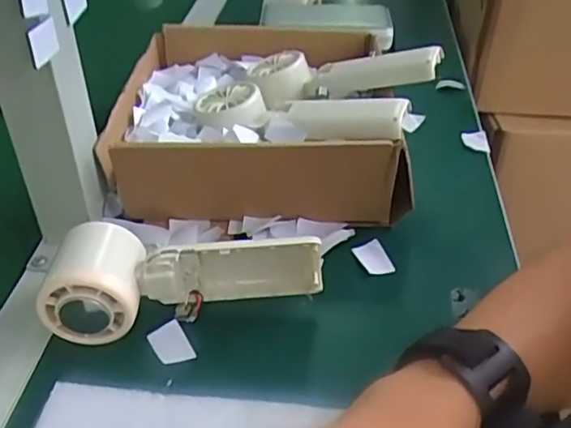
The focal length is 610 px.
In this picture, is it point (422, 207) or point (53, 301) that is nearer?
point (53, 301)

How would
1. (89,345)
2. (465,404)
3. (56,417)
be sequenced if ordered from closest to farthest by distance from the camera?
(465,404) < (56,417) < (89,345)

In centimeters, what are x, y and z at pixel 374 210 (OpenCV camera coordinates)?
(6.4, -0.3, 44.2)

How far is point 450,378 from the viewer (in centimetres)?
27.1

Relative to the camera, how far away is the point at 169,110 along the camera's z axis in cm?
48.5

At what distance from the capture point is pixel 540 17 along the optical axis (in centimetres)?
76.5

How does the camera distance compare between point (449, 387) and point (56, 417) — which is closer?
point (449, 387)

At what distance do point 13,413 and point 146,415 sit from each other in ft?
0.238

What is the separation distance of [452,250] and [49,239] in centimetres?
28.9

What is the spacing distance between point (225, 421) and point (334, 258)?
0.487 feet

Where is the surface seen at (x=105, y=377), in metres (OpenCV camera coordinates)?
(-0.101, 0.092, 0.343)

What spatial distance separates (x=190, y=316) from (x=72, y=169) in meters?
0.124

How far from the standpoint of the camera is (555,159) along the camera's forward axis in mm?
727

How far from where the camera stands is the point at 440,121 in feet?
1.850

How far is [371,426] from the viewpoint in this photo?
25.3 cm

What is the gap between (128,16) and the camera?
0.947m

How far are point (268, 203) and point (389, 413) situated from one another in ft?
0.697

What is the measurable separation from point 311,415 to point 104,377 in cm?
11.8

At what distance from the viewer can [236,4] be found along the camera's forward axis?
2.466 ft

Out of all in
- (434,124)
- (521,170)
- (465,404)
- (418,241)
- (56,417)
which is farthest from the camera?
(521,170)

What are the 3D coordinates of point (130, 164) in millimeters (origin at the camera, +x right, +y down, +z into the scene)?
(-107, -34, 419)

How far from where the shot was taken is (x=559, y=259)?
34.1 centimetres

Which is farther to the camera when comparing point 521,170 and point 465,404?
point 521,170
